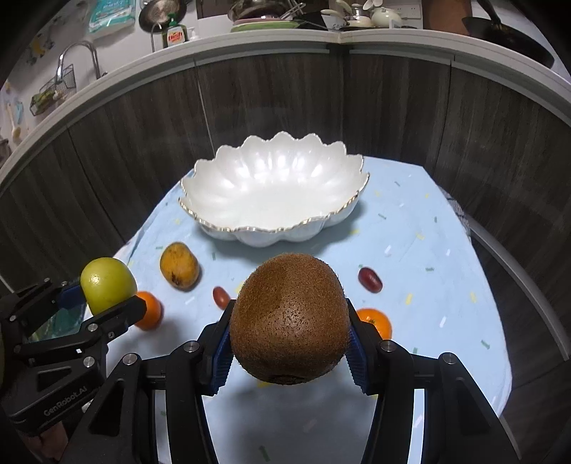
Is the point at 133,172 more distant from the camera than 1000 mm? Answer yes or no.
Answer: No
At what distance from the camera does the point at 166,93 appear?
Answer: 391 mm or so.
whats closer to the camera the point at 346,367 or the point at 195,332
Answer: Looks like the point at 346,367.
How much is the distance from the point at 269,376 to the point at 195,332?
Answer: I get 166 mm.
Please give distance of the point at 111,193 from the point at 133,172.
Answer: Straight line: 98 mm.
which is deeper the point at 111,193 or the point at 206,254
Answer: The point at 111,193 is more distant.
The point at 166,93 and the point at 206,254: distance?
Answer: About 453 mm.
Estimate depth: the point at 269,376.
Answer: Looks like 76 mm.
